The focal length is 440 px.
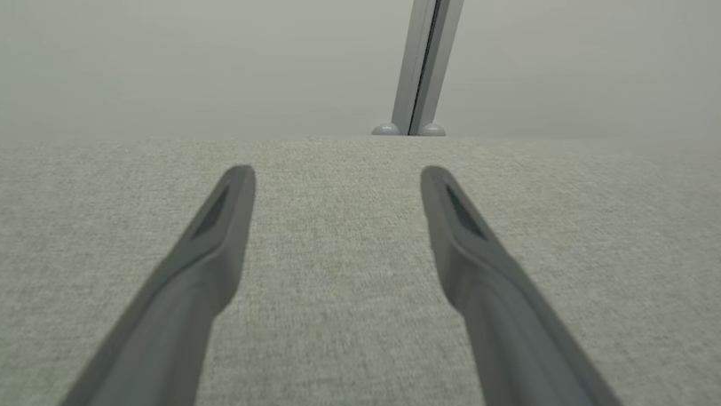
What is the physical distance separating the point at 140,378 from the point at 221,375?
7.5 cm

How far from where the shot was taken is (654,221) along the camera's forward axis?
231 mm

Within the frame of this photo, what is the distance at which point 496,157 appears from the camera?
28.4cm

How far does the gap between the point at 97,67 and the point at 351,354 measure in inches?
19.87

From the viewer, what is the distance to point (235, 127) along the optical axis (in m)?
0.562

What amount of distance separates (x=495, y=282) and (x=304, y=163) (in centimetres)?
18.6

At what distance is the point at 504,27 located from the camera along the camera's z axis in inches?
22.06

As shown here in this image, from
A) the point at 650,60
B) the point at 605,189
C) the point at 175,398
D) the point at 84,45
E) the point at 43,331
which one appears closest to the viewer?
the point at 175,398

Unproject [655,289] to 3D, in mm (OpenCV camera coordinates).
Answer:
(121, 35, 184)

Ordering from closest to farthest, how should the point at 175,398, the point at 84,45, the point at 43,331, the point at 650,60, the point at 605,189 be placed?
1. the point at 175,398
2. the point at 43,331
3. the point at 605,189
4. the point at 84,45
5. the point at 650,60

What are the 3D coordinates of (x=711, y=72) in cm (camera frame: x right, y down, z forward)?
(55.4, -20.4, 66.5)

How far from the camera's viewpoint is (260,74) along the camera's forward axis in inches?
20.79

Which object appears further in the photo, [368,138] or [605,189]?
[368,138]

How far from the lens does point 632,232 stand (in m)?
0.219

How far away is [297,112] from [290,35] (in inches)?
4.03

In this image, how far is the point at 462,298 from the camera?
0.272ft

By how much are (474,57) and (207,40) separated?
0.348m

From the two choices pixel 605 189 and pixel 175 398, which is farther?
pixel 605 189

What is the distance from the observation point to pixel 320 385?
13.2cm

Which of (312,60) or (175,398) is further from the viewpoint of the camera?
(312,60)

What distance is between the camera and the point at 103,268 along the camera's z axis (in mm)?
159

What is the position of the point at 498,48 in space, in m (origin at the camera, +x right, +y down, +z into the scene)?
(0.188, -0.210, 0.577)

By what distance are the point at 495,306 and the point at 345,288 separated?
0.095 m
